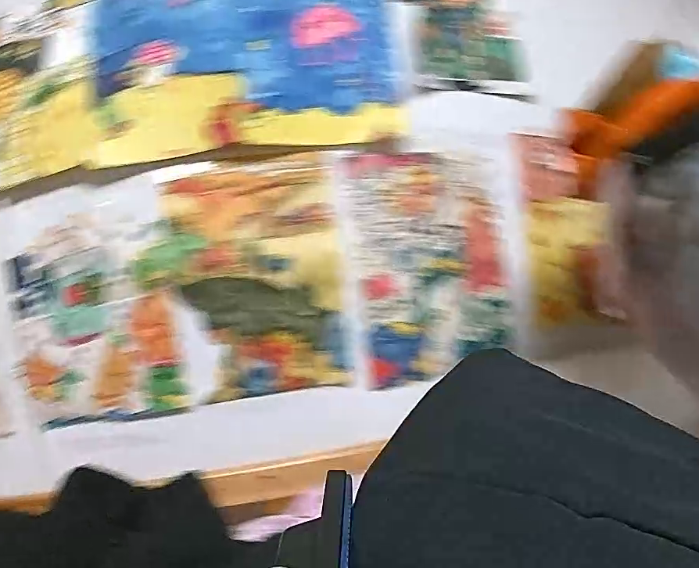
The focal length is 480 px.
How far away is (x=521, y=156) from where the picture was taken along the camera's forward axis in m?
0.708

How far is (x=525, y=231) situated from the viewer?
0.708 meters

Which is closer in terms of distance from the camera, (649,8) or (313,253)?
(313,253)

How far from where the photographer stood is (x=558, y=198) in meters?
0.717

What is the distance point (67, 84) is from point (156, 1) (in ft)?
0.602

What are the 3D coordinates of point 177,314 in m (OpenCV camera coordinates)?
(-0.229, 0.036, 0.632)

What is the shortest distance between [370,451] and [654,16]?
1022 millimetres

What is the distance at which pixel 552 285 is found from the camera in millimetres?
715

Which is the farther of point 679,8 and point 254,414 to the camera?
point 679,8

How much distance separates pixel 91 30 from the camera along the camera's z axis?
60.9 cm

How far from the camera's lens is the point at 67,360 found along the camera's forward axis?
1.990 feet

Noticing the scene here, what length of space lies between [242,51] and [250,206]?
0.235 m

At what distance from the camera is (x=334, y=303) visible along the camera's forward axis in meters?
0.664

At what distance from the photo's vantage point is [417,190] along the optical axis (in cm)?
68.2

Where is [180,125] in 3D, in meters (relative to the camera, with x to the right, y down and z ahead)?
(-0.230, -0.223, 0.627)

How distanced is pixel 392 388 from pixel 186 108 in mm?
488
